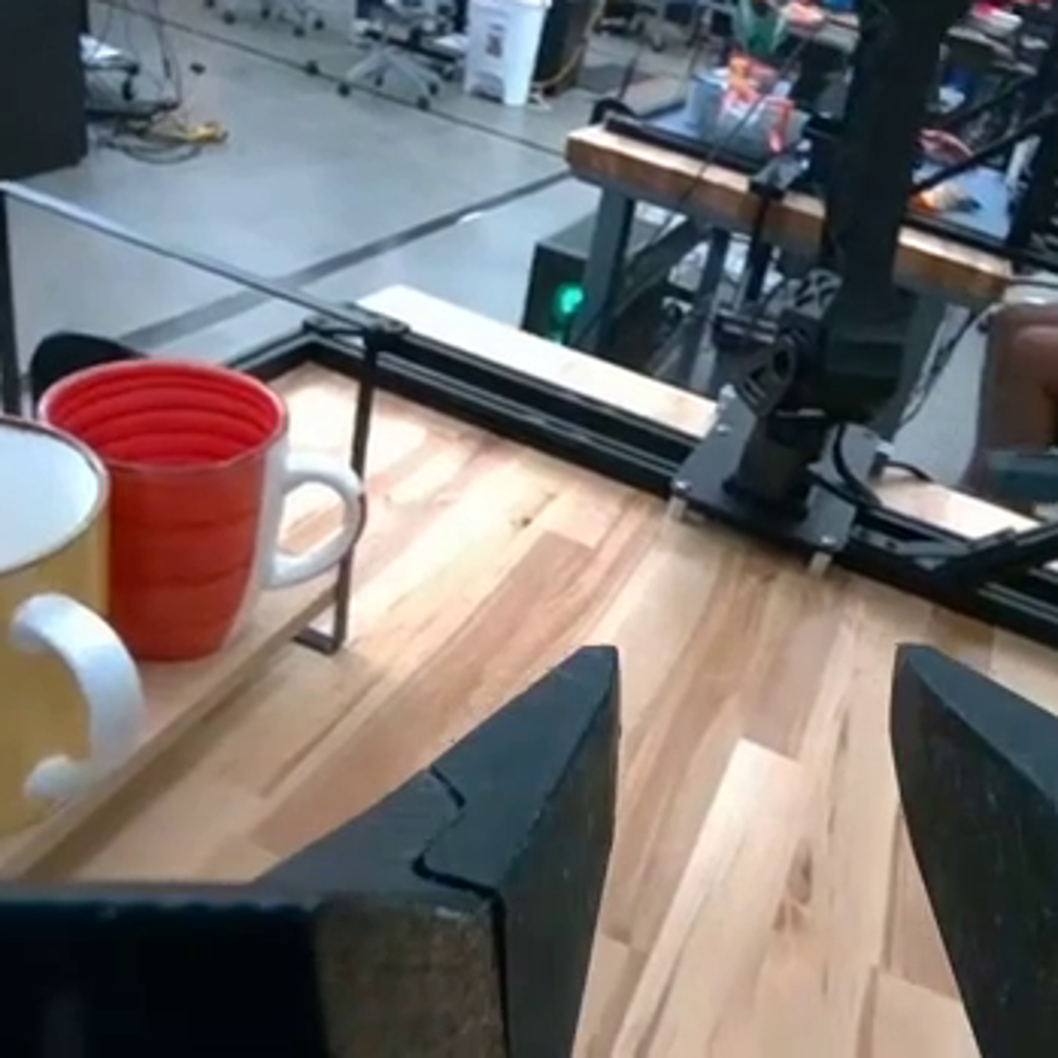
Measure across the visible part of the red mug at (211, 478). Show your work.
True span ~ 10.6 cm
Opposite edges: (173, 361), (250, 600)
Apparent span = sqrt((250 - 173)**2 + (600 - 361)**2) = 251 px
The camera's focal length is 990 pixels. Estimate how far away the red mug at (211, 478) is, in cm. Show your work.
Depth = focal length * true span / apparent span = 990 * 10.6 / 251 = 41.8 cm
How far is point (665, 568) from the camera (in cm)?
64.2
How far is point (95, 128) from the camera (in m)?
3.85
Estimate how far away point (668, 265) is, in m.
2.34
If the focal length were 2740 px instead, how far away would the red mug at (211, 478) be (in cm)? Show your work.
Depth = focal length * true span / apparent span = 2740 * 10.6 / 251 = 115.7 cm
